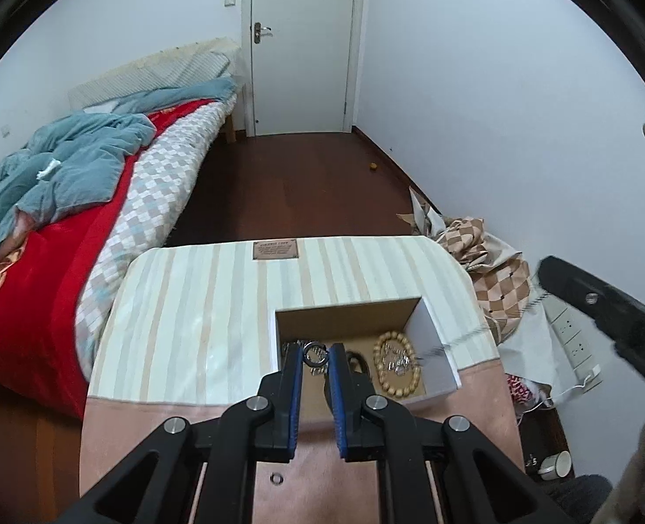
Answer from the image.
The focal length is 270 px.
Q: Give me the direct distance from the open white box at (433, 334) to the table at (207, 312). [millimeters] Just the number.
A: 301
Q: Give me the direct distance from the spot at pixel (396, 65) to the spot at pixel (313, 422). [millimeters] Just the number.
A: 1875
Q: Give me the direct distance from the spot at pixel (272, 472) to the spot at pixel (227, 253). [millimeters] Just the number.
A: 342
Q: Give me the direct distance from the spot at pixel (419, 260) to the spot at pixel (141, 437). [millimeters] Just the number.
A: 498
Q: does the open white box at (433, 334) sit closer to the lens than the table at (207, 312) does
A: Yep.
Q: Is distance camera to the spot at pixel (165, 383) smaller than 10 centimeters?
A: Nope.
